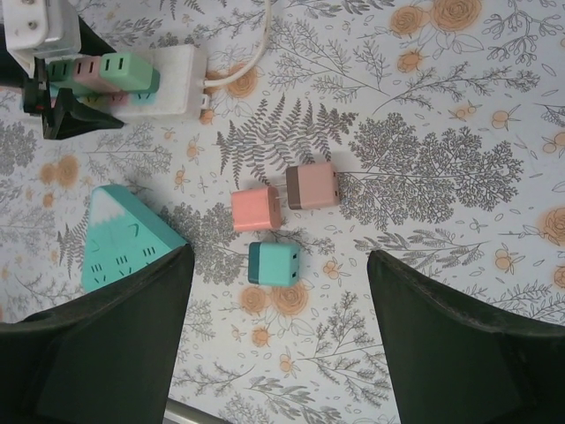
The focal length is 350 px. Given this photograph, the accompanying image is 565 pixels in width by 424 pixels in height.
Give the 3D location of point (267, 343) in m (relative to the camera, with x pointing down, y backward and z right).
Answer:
(0.137, -0.359, -0.017)

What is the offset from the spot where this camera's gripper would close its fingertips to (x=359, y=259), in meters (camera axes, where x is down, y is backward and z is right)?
(0.027, -0.177, 0.073)

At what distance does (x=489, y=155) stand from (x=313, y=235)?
16.9 cm

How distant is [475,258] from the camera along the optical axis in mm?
290

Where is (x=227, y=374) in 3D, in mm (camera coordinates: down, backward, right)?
(179, -376, -62)

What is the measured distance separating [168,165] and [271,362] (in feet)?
0.831

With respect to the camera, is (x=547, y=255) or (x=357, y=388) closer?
(x=547, y=255)

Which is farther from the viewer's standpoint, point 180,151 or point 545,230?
point 180,151

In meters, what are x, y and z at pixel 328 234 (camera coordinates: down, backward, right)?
(0.023, -0.339, 0.043)

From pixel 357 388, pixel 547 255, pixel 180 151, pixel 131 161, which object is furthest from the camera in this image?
pixel 131 161

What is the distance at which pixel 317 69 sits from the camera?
34.9 cm

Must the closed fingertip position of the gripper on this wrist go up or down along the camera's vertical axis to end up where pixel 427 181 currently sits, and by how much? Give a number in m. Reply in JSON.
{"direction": "up", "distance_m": 0.045}

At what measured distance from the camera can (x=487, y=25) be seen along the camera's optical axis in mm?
293

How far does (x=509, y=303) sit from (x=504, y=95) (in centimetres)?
17.1

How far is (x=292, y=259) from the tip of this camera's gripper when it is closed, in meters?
0.186

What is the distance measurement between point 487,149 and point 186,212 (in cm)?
31.2

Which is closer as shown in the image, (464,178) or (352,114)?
(464,178)

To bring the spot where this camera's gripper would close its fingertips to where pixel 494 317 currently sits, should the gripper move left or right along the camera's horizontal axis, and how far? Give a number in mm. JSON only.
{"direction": "right", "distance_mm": 47}

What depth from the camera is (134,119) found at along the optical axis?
0.418m

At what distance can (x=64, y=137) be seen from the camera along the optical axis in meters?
0.401

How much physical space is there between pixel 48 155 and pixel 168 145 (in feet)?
0.728

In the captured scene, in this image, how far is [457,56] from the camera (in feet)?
0.987

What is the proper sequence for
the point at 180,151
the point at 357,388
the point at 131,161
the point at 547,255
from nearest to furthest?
the point at 547,255 < the point at 357,388 < the point at 180,151 < the point at 131,161

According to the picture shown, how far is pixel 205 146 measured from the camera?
398mm

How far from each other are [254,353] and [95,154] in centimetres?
33.4

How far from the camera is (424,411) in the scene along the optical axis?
9.0 cm

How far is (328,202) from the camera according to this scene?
31.5cm
